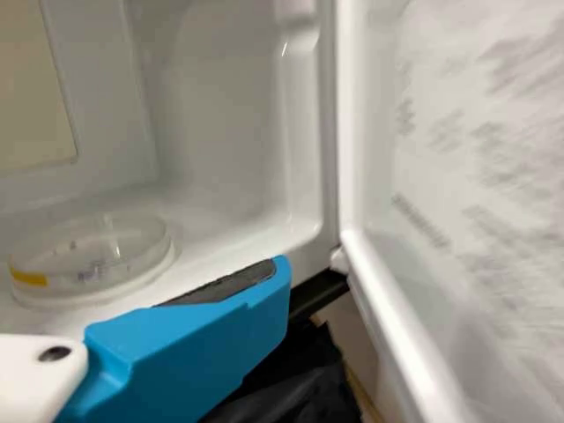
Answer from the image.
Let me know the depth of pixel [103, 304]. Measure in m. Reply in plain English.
Pixel [103, 304] is at a depth of 0.238 m.
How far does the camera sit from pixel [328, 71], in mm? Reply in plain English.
Pixel [328, 71] is at a depth of 270 mm.
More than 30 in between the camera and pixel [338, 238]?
Nope.
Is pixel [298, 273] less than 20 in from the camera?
Yep.
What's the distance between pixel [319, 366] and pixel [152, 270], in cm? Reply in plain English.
The distance from pixel [319, 366] to pixel [152, 270] is 13.6 cm.
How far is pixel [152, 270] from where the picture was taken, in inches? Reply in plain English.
The estimated depth of pixel [152, 270] from the camera is 10.1 in.
